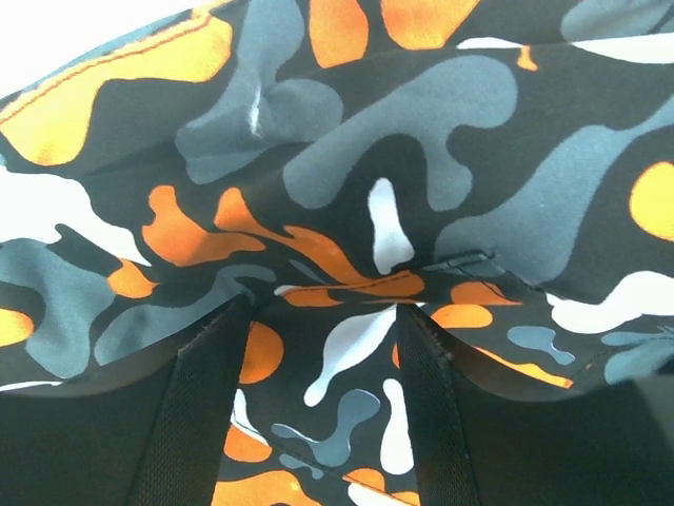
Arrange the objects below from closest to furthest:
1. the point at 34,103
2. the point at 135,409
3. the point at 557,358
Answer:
the point at 135,409 < the point at 34,103 < the point at 557,358

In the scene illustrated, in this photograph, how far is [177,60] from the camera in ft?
0.359

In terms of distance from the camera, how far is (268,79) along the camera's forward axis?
11.3 centimetres

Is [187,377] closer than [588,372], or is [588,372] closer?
[187,377]

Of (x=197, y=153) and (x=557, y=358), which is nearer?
(x=197, y=153)

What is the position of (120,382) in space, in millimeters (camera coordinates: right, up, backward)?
(-37, -22, -71)

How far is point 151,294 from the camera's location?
5.33 inches

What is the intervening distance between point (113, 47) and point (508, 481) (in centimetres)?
13.3

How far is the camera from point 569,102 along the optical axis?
105 millimetres

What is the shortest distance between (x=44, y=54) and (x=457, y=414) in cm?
13.6

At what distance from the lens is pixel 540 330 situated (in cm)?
15.4

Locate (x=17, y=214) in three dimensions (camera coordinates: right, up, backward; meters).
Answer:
(-0.093, 0.013, -0.119)

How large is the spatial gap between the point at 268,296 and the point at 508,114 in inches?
3.69

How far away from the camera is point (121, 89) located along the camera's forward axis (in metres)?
0.110

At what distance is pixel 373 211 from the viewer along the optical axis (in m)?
0.113

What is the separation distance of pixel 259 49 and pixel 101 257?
8.0cm

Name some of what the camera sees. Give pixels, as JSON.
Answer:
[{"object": "shorts", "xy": [421, 158]}]

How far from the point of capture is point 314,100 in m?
0.111
